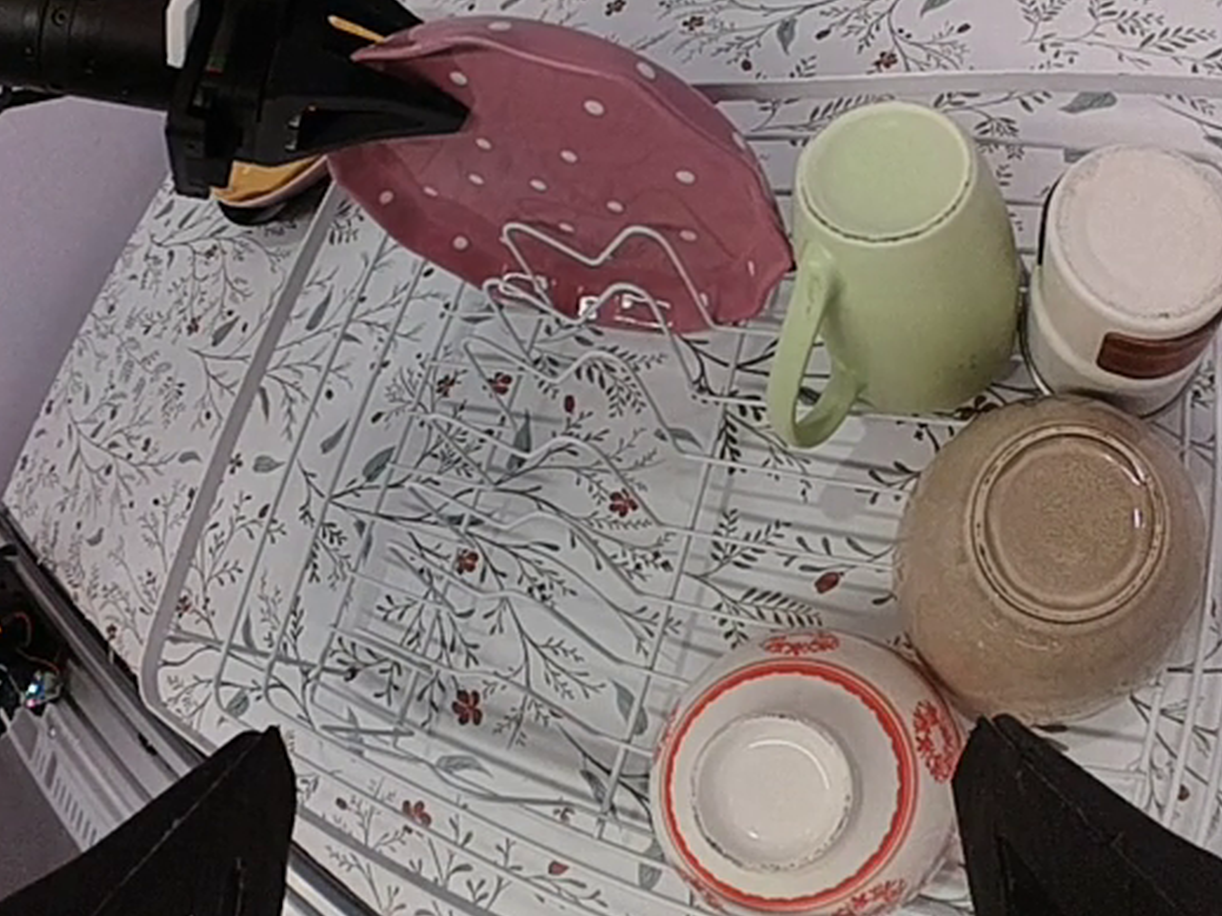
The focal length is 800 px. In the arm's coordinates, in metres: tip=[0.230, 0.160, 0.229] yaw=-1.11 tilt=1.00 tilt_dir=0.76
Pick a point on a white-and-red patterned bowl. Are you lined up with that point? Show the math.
White-and-red patterned bowl: pixel (806, 757)
Spot straight below the gripper: (827, 762)
Error right in the picture ≈ -0.006 m
Error up in the picture ≈ 0.002 m
Picture right, in the arm's axes = (cos(yaw), sin(yaw)) = (cos(-1.11), sin(-1.11)) = (0.445, -0.896)
Picture up, in the arm's axes = (-sin(yaw), cos(yaw)) = (0.896, 0.445)
Move = error right × picture right + error up × picture up = -0.006 × (0.445, -0.896) + 0.002 × (0.896, 0.445) = (-0.001, 0.006) m
New position = tip + move = (0.230, 0.160) + (-0.001, 0.006) = (0.229, 0.166) m
Length of the move = √((-0.001)² + 0.006²) = 0.006 m
Lined up (within 0.02 m)? 0.006 < 0.02, so yes
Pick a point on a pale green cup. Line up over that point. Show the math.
Pale green cup: pixel (905, 290)
Spot straight below the gripper: (827, 762)
Error right in the picture ≈ 0.044 m
Error up in the picture ≈ 0.130 m
Picture right, in the arm's axes = (cos(yaw), sin(yaw)) = (cos(-1.11), sin(-1.11)) = (0.445, -0.896)
Picture up, in the arm's axes = (-sin(yaw), cos(yaw)) = (0.896, 0.445)
Move = error right × picture right + error up × picture up = 0.044 × (0.445, -0.896) + 0.130 × (0.896, 0.445) = (0.136, 0.018) m
New position = tip + move = (0.230, 0.160) + (0.136, 0.018) = (0.366, 0.178) m
Length of the move = √(0.136² + 0.018²) = 0.137 m
Already lined up (within 0.02 m)? 0.137 ≥ 0.02, so no
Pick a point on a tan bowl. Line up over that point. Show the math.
Tan bowl: pixel (1051, 540)
Spot straight below the gripper: (827, 762)
Error right in the picture ≈ 0.072 m
Error up in the picture ≈ 0.053 m
Picture right, in the arm's axes = (cos(yaw), sin(yaw)) = (cos(-1.11), sin(-1.11)) = (0.445, -0.896)
Picture up, in the arm's axes = (-sin(yaw), cos(yaw)) = (0.896, 0.445)
Move = error right × picture right + error up × picture up = 0.072 × (0.445, -0.896) + 0.053 × (0.896, 0.445) = (0.080, -0.041) m
New position = tip + move = (0.230, 0.160) + (0.080, -0.041) = (0.310, 0.119) m
Length of the move = √(0.080² + (-0.041)²) = 0.090 m
Already lined up (within 0.02 m)? 0.090 ≥ 0.02, so no
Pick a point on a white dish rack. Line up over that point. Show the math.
White dish rack: pixel (519, 516)
Spot straight below the gripper: (827, 762)
Error right in the picture ≈ -0.154 m
Error up in the picture ≈ 0.123 m
Picture right, in the arm's axes = (cos(yaw), sin(yaw)) = (cos(-1.11), sin(-1.11)) = (0.445, -0.896)
Picture up, in the arm's axes = (-sin(yaw), cos(yaw)) = (0.896, 0.445)
Move = error right × picture right + error up × picture up = -0.154 × (0.445, -0.896) + 0.123 × (0.896, 0.445) = (0.042, 0.193) m
New position = tip + move = (0.230, 0.160) + (0.042, 0.193) = (0.272, 0.353) m
Length of the move = √(0.042² + 0.193²) = 0.198 m
Already lined up (within 0.02 m)? 0.198 ≥ 0.02, so no
